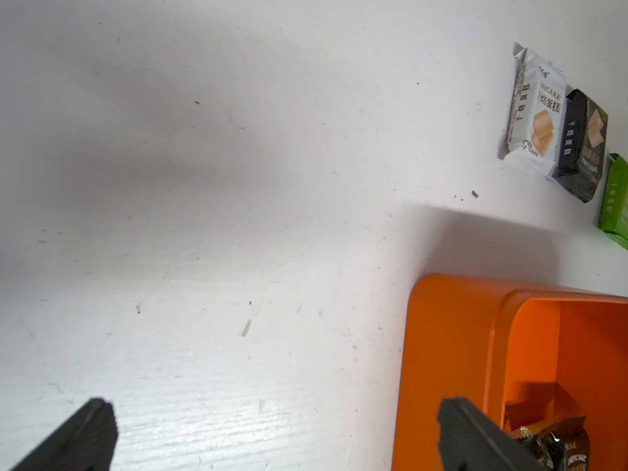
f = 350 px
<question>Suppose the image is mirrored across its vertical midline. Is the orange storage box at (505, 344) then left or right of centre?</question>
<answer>left</answer>
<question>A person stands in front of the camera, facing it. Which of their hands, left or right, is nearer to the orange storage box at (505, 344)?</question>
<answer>left</answer>
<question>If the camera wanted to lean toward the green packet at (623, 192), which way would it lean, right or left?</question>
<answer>right</answer>
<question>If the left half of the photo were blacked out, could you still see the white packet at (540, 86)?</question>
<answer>yes</answer>
